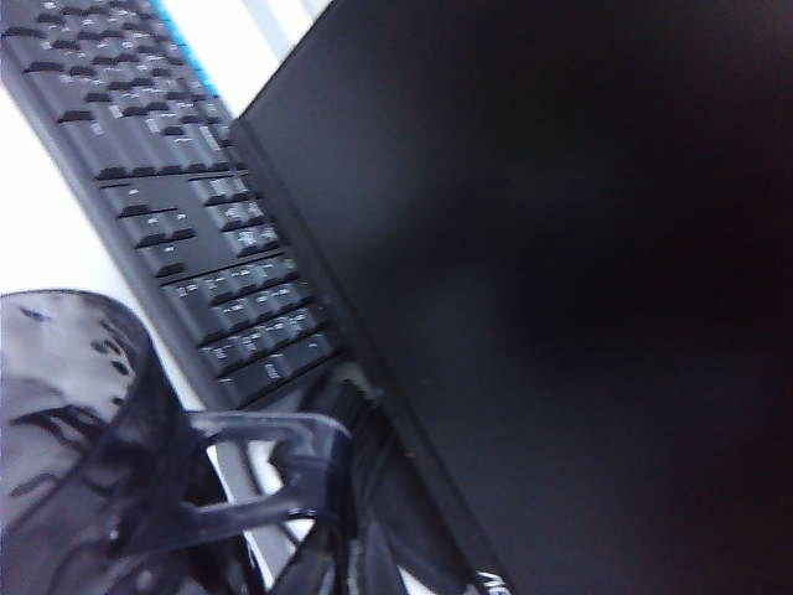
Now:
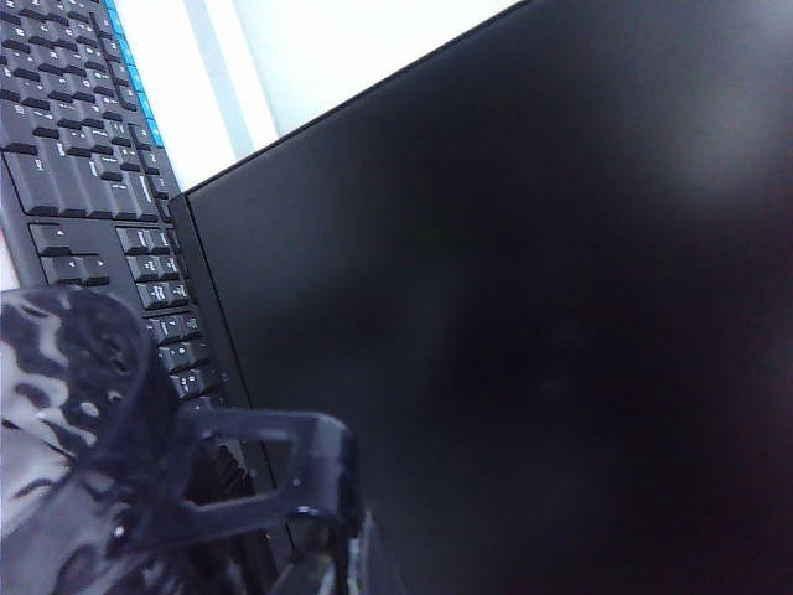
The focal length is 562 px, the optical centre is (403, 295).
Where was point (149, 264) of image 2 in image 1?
[231, 212]
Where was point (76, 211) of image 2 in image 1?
[144, 169]
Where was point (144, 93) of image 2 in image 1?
[188, 46]
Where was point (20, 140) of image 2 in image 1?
[74, 108]
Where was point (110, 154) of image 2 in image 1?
[167, 109]
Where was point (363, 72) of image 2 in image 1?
out of view
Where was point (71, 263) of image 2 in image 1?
[151, 220]
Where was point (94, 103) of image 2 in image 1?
[140, 62]
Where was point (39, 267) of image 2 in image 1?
[119, 228]
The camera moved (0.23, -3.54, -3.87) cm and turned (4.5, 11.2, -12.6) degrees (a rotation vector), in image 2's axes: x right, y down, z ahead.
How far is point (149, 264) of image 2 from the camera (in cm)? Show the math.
Same point in image 1: (231, 212)
Lens distortion: small
With the camera's turn undone = (231, 212) rotated by (-4.5, -11.2, 12.6) degrees = (125, 201)
Shift in y = 201 − 264 = -63 px
Pixels from centre = 201 − 295 = -94 px
Depth = (focal length × move down − pixels from centre × move ahead) ÷ shift = (562 × (-3.54) − (-94) × (-3.87)) ÷ (-63) = (-1989.48 − 363.78) ÷ (-63) = -2353.26 ÷ (-63) = 37.4 cm
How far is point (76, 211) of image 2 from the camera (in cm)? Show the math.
Same point in image 1: (144, 169)
Lens distortion: small
With the camera's turn undone = (144, 169) rotated by (-4.5, -11.2, 12.6) degrees = (38, 132)
Shift in y = 132 − 211 = -79 px
Pixels from centre = 132 − 295 = -163 px
Depth = (focal length × move down − pixels from centre × move ahead) ÷ shift = (562 × (-3.54) − (-163) × (-3.87)) ÷ (-79) = (-1989.48 − 630.81) ÷ (-79) = -2620.29 ÷ (-79) = 33.2 cm
